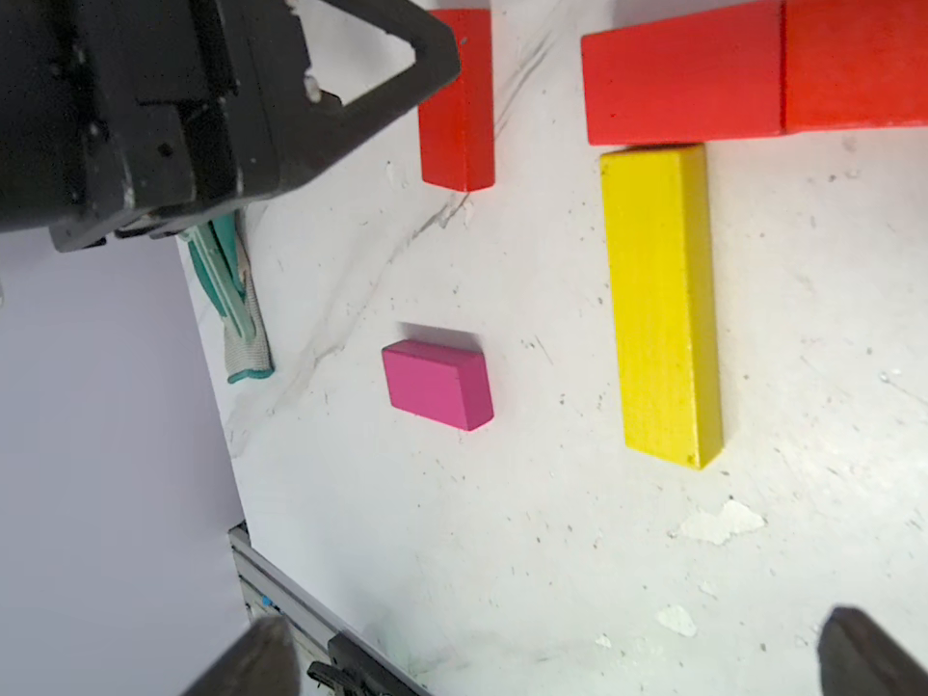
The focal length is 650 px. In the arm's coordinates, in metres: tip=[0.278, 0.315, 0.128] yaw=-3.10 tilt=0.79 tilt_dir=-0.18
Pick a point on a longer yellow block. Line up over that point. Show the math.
Longer yellow block: pixel (656, 212)
Going straight down, the gripper lands at: (856, 389)
Error right in the picture ≈ -0.054 m
Error up in the picture ≈ 0.039 m
Picture right, in the arm's axes = (cos(yaw), sin(yaw)) = (cos(-3.10), sin(-3.10)) = (-0.999, -0.042)
Picture up, in the arm's axes = (-sin(yaw), cos(yaw)) = (0.042, -0.999)
Move = error right * picture right + error up * picture up = -0.054 * (-0.999, -0.042) + 0.039 * (0.042, -0.999) = (0.056, -0.037) m
New position = tip + move = (0.278, 0.315) + (0.056, -0.037) = (0.334, 0.278) m
Distance to move = sqrt(0.056^2 + (-0.037)^2) = 0.067 m
Already lined up (within 0.02 m)? 0.067 >= 0.02, so no
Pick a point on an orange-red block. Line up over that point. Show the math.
Orange-red block: pixel (458, 116)
Going straight down, the gripper lands at: (856, 389)
Error right in the picture ≈ -0.141 m
Error up in the picture ≈ 0.059 m
Picture right, in the arm's axes = (cos(yaw), sin(yaw)) = (cos(-3.10), sin(-3.10)) = (-0.999, -0.042)
Picture up, in the arm's axes = (-sin(yaw), cos(yaw)) = (0.042, -0.999)
Move = error right * picture right + error up * picture up = -0.141 * (-0.999, -0.042) + 0.059 * (0.042, -0.999) = (0.143, -0.053) m
New position = tip + move = (0.278, 0.315) + (0.143, -0.053) = (0.421, 0.262) m
Distance to move = sqrt(0.143^2 + (-0.053)^2) = 0.153 m
Already lined up (within 0.02 m)? 0.153 >= 0.02, so no
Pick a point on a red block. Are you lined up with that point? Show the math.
Red block: pixel (682, 80)
Going straight down, the gripper lands at: (856, 389)
Error right in the picture ≈ -0.047 m
Error up in the picture ≈ 0.073 m
Picture right, in the arm's axes = (cos(yaw), sin(yaw)) = (cos(-3.10), sin(-3.10)) = (-0.999, -0.042)
Picture up, in the arm's axes = (-sin(yaw), cos(yaw)) = (0.042, -0.999)
Move = error right * picture right + error up * picture up = -0.047 * (-0.999, -0.042) + 0.073 * (0.042, -0.999) = (0.050, -0.071) m
New position = tip + move = (0.278, 0.315) + (0.050, -0.071) = (0.328, 0.244) m
Distance to move = sqrt(0.050^2 + (-0.071)^2) = 0.087 m
Lined up (within 0.02 m)? 0.087 >= 0.02, so no
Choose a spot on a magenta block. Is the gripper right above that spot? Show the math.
Magenta block: pixel (438, 377)
Going straight down, the gripper lands at: (856, 389)
Error right in the picture ≈ -0.163 m
Error up in the picture ≈ -0.045 m
Picture right, in the arm's axes = (cos(yaw), sin(yaw)) = (cos(-3.10), sin(-3.10)) = (-0.999, -0.042)
Picture up, in the arm's axes = (-sin(yaw), cos(yaw)) = (0.042, -0.999)
Move = error right * picture right + error up * picture up = -0.163 * (-0.999, -0.042) + (-0.045) * (0.042, -0.999) = (0.161, 0.052) m
New position = tip + move = (0.278, 0.315) + (0.161, 0.052) = (0.439, 0.367) m
Distance to move = sqrt(0.161^2 + 0.052^2) = 0.169 m
Lined up (within 0.02 m)? 0.169 >= 0.02, so no
